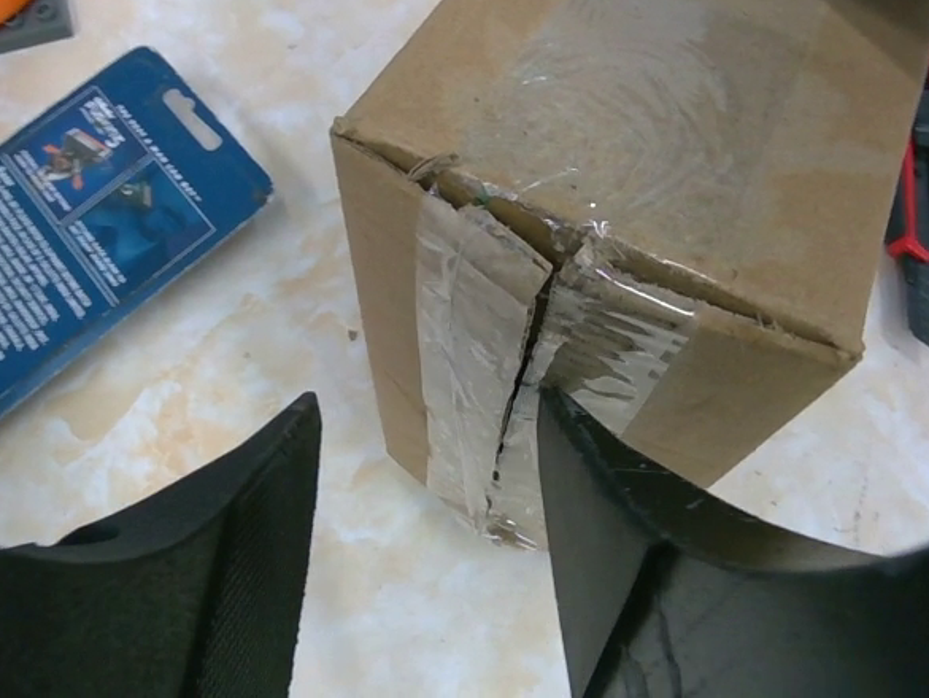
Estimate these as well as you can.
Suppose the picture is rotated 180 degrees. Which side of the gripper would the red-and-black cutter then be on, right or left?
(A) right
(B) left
(B) left

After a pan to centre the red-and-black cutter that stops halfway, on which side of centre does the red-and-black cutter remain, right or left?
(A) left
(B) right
(B) right

